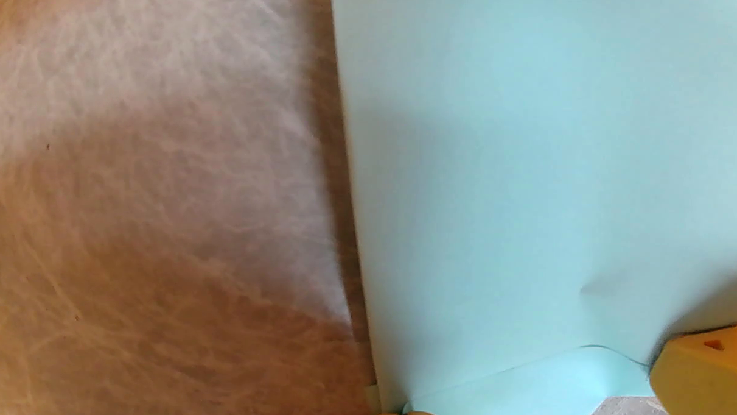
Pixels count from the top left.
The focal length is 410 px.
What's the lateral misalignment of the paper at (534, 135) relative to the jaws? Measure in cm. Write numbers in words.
right: four centimetres
